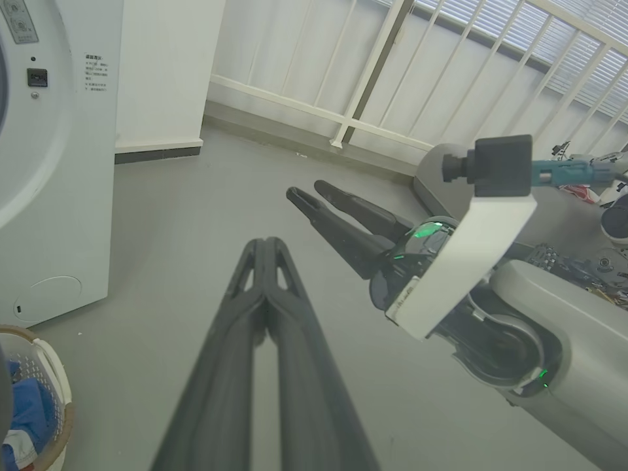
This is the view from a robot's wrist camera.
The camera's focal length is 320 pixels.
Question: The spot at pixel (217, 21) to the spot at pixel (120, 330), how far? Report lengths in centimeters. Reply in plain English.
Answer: Around 107.0 cm.

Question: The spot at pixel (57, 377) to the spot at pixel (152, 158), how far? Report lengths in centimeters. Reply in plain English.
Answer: Around 99.0 cm.

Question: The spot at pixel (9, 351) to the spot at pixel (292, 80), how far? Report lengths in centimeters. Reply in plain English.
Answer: Around 177.5 cm.

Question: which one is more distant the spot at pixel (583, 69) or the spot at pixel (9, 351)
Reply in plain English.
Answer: The spot at pixel (583, 69) is the farther one.

